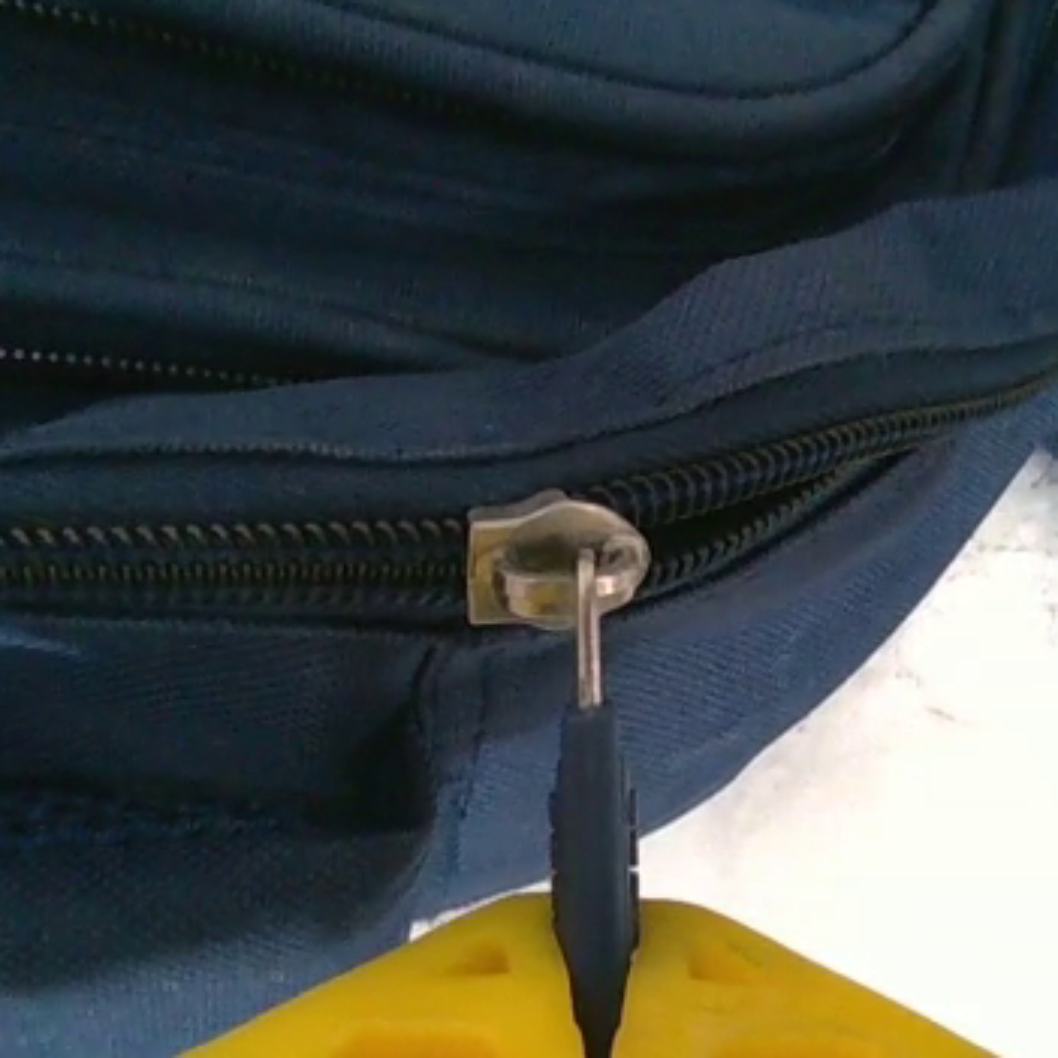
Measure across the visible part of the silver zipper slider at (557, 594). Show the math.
True size ≈ 1.3 cm
Edges: (470, 564), (606, 612)
Size in pixels = √((606 - 470)² + (612 - 564)²) = 144 px
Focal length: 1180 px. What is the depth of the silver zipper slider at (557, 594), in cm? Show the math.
Distance = focal length × true size / size in pixels = 1180 × 1.3 / 144 = 10.7 cm
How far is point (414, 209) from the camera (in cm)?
14.3
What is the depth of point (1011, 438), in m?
0.13
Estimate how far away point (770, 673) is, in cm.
13.4
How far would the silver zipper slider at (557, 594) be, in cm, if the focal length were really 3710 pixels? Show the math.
Distance = focal length × true size / size in pixels = 3710 × 1.3 / 144 = 33.5 cm
